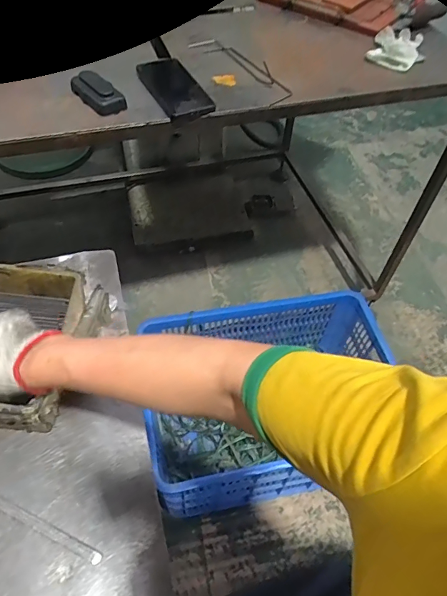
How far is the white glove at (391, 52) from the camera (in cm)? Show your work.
Opposite edges: (364, 56), (425, 56)
Real span ≈ 11.9 cm
Span in pixels = 425 − 364 = 61 px
Focal length ≈ 430 px
Depth = focal length × real span / span in pixels = 430 × 11.9 / 61 = 83.9 cm
